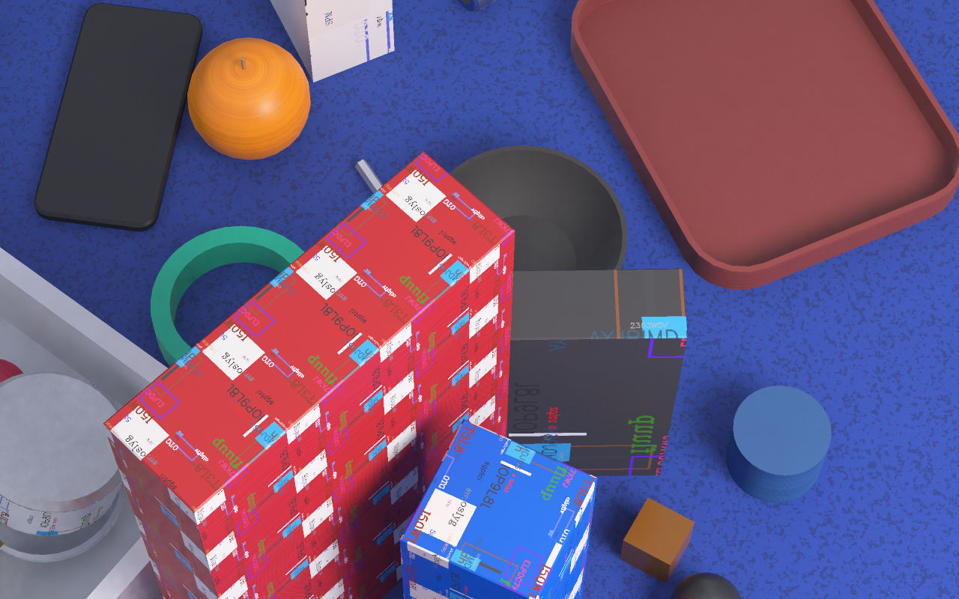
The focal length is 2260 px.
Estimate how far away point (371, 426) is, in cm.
102.8
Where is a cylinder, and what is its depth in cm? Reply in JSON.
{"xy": [778, 443], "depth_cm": 122.7}
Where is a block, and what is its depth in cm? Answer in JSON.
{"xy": [656, 540], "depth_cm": 121.2}
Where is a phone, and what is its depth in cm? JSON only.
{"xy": [119, 117], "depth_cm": 135.6}
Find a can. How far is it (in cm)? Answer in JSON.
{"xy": [55, 454], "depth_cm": 118.0}
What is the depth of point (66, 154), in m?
1.344
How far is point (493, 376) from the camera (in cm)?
111.3
